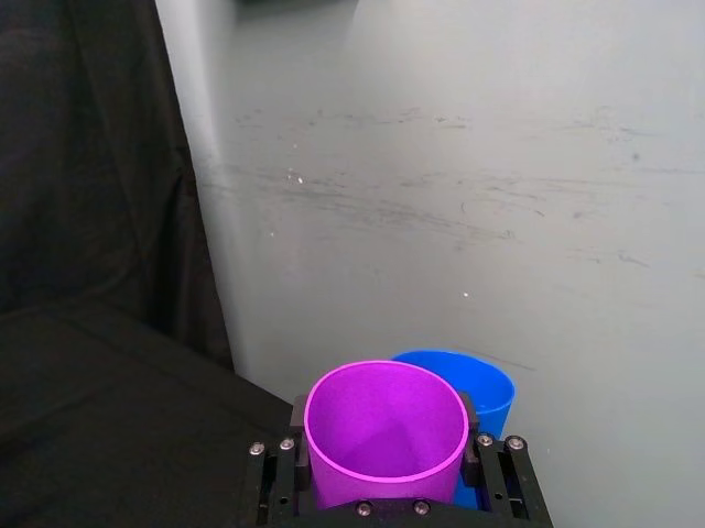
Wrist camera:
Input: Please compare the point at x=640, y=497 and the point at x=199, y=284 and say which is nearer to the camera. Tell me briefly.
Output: I'd say the point at x=640, y=497.
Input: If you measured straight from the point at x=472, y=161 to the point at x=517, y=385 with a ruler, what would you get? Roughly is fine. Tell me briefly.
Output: Close to 331 mm.
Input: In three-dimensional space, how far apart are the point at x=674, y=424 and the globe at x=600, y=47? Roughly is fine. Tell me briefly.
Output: I can't see the globe here.
